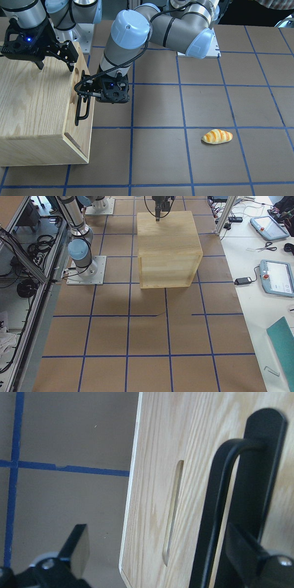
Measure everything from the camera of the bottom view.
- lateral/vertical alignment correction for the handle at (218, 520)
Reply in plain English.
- Slide 3.7 centimeters to the right and 1.4 centimeters up.
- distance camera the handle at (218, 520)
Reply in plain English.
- Around 14.1 centimeters.
